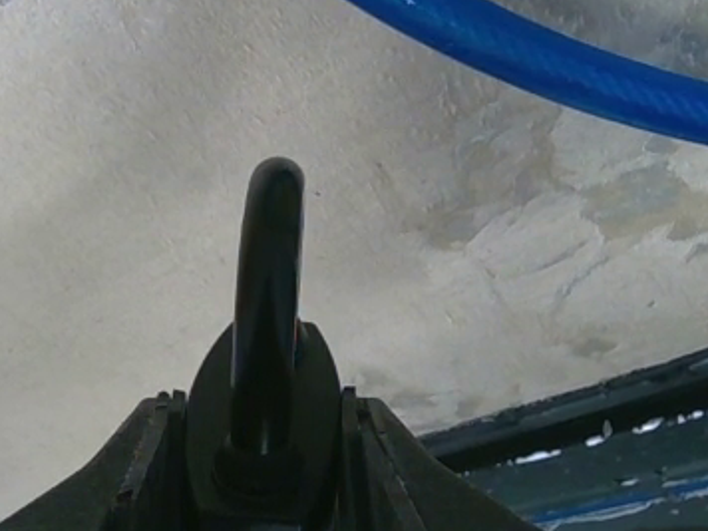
Operator: What is the depth value of the point at (452,231)?
Robot: around 23.0 centimetres
Operator: Which of the point at (213,366) or the point at (386,452) is the shorter distance from the camera?
Robot: the point at (386,452)
Operator: From the camera, how far is the point at (418,410)?
Robot: around 32.3 centimetres
Operator: What's the distance from my viewpoint to the point at (233,504)?
Robot: around 12.0 centimetres
Operator: Looking at this photo, what's the depth of the point at (20,54)?
Robot: around 17.6 centimetres
Operator: What's the depth of the point at (353,96) in this frame?
Robot: around 18.9 centimetres
